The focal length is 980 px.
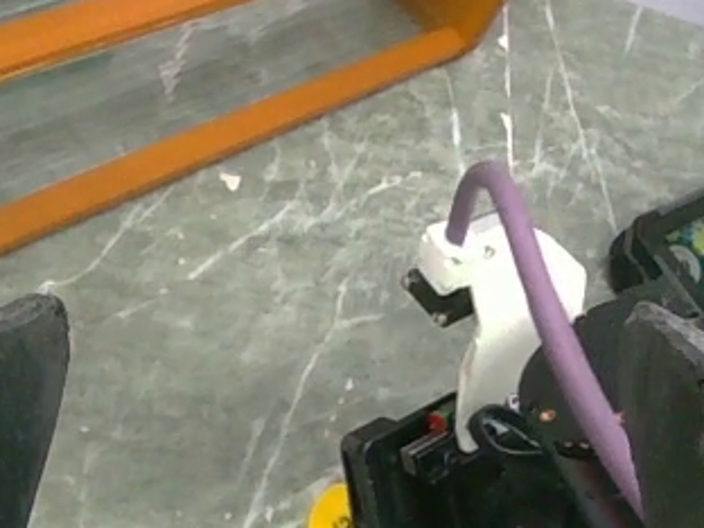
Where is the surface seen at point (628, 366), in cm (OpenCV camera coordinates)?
(4.1, 1.5, 14.4)

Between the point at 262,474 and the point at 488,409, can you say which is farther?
the point at 262,474

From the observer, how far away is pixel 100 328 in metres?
0.494

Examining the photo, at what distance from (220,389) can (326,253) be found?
10.5 cm

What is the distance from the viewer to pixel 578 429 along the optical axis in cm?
25.4

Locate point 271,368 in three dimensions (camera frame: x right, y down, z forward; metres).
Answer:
(-0.041, 0.054, 0.513)

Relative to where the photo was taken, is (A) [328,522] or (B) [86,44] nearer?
(B) [86,44]

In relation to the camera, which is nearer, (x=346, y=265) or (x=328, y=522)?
(x=328, y=522)

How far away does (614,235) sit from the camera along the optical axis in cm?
63.9

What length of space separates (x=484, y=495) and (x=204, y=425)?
0.617 feet

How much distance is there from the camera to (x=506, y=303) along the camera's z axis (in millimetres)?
329

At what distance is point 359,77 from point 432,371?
18.9cm

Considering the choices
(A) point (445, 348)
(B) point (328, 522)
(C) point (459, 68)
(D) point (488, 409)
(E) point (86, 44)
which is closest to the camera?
(D) point (488, 409)

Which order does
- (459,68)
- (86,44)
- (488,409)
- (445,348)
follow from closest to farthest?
(488,409) → (86,44) → (445,348) → (459,68)

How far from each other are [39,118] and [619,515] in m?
0.399

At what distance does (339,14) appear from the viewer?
65.5 cm

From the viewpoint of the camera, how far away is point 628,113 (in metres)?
0.703

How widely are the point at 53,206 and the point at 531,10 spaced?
1.317 ft

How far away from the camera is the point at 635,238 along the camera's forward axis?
0.579 metres

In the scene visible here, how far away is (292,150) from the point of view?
58.6 centimetres

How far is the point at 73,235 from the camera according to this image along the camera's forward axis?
512 mm

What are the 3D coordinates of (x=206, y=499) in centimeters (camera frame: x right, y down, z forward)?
(-6.8, 11.1, 47.0)

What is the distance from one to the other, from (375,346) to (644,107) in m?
0.313
